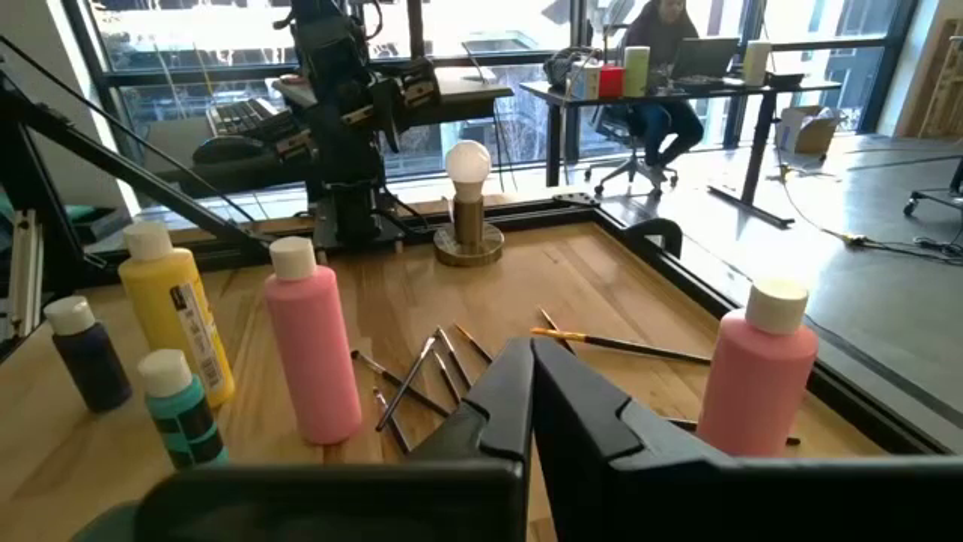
Input: From fingertips to the cap at (777, 295), what's the distance? Measure in cm. Leave out the unit.
Output: 19.5
Input: Distance the end effector must still advance to come level with the tall pink bottle at (303, 283)? Measure in cm. Leave out the unit.
Output: 20.5
Input: Sideways, where's the tall pink bottle at (303, 283) compared to the fingertips? Measure in cm. Leave out the unit. Use signs: + is left.
Output: +13.6
